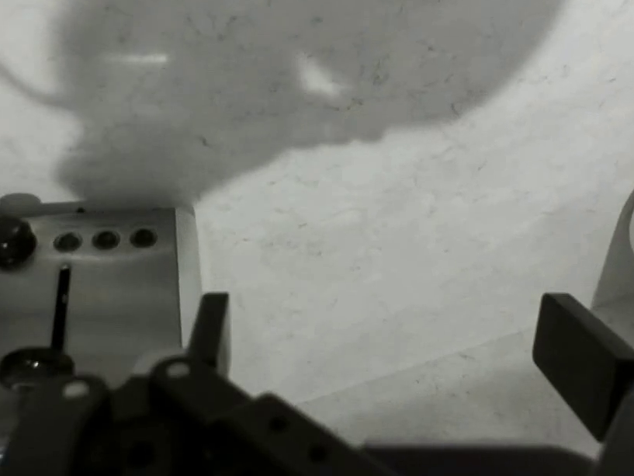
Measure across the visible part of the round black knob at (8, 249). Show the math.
True size: about 2.9 cm
Edges: (8, 217), (8, 268)
Size in pixels = 268 - 217 = 51 px
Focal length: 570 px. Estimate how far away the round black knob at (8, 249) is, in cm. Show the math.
Distance from the camera = focal length * true size / size in pixels = 570 * 2.9 / 51 = 32.4 cm
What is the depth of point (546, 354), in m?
0.16
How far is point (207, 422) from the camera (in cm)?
9.5
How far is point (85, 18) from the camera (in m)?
0.29
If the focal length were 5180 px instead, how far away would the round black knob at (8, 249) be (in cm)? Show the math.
Distance from the camera = focal length * true size / size in pixels = 5180 * 2.9 / 51 = 294.5 cm
